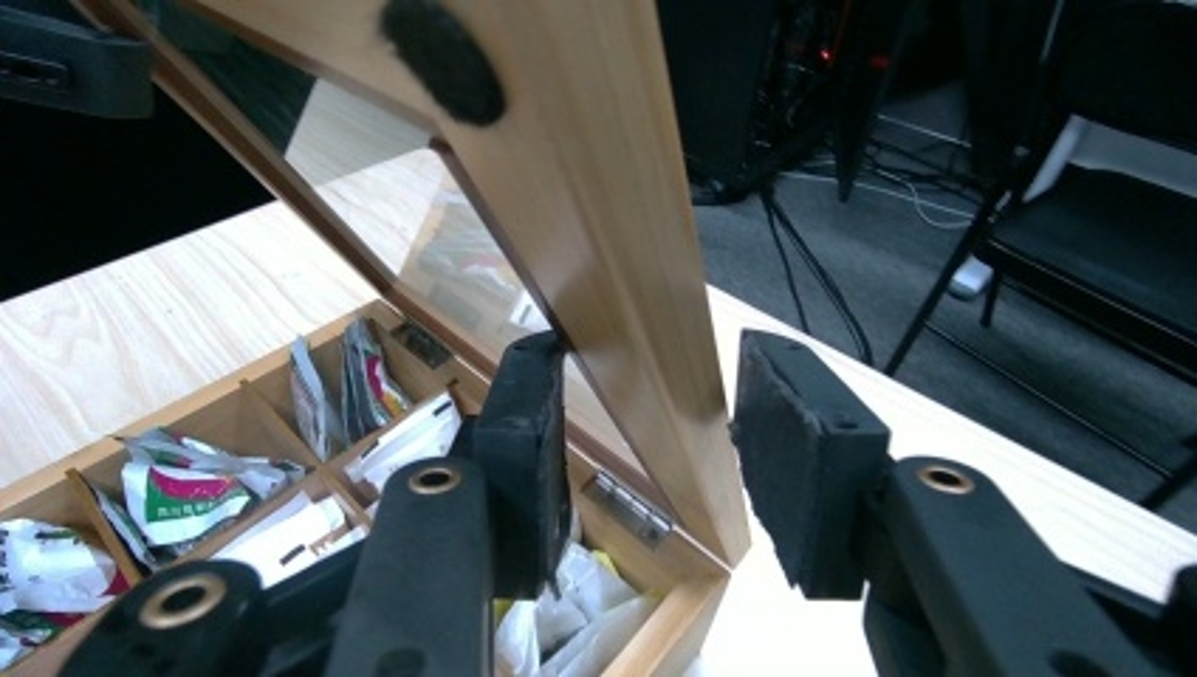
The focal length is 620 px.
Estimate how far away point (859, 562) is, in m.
0.075
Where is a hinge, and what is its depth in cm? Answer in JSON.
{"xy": [636, 514], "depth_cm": 24.4}
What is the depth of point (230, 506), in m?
0.239
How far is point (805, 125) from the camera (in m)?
1.940
